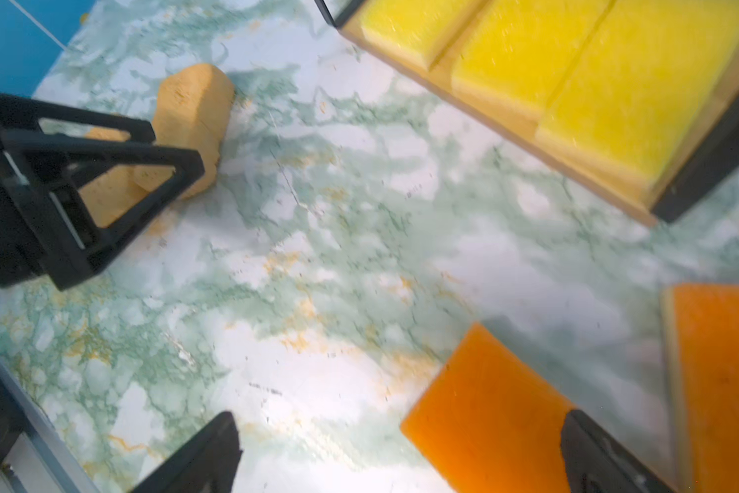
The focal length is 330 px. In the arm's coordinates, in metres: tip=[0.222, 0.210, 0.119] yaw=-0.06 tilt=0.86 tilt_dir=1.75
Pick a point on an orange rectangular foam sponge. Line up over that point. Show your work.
Orange rectangular foam sponge: at (483, 423)
Going straight down, the gripper lands at: (440, 401)
Offset right in the picture ≈ 0.022 m
Offset up in the picture ≈ -0.010 m
Picture right, in the arm's axes = (cos(yaw), sin(yaw)) = (cos(-0.06), sin(-0.06)) = (0.998, -0.060)
Picture up, in the arm's axes = (-sin(yaw), cos(yaw)) = (0.060, 0.998)
Move = offset right × picture right + offset up × picture up = 0.022 × (0.998, -0.060) + (-0.010) × (0.060, 0.998) = (0.021, -0.011) m
Goal = tip + move = (0.222, 0.210) + (0.021, -0.011) = (0.243, 0.199) m
Distance to move = √(0.021² + (-0.011)²) = 0.024 m
Lined up already (within 0.02 m)? 0.024 ≥ 0.02, so no
